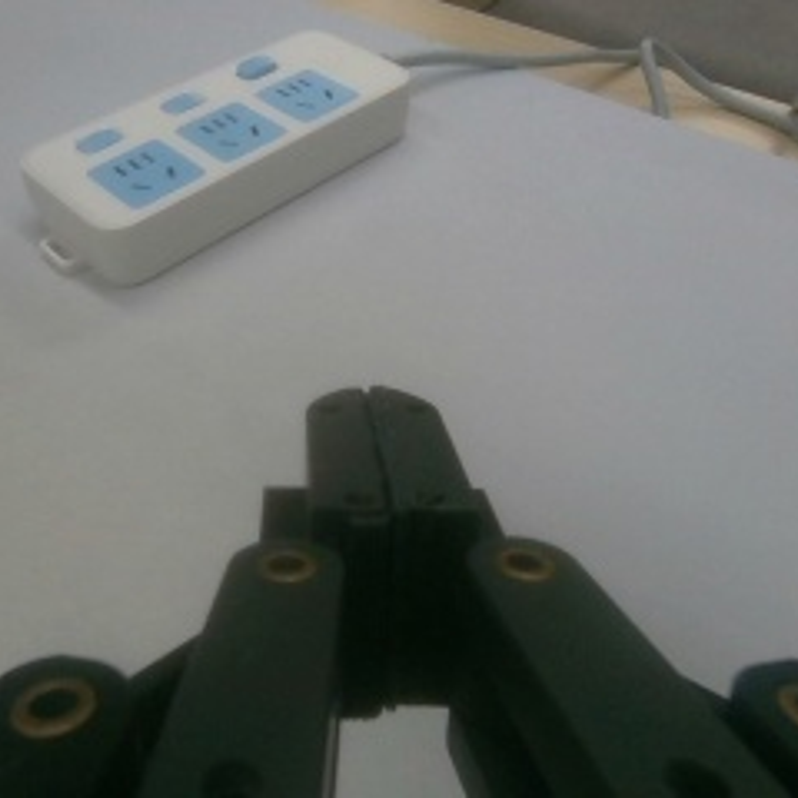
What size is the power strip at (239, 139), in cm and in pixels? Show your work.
Actual span ≈ 17.2 cm
Edges: (46, 236), (391, 64)
Apparent span = √((391 − 46)² + (236 − 64)²) = 385 px
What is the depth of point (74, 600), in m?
0.20
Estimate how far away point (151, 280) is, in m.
0.28
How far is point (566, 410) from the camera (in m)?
0.24
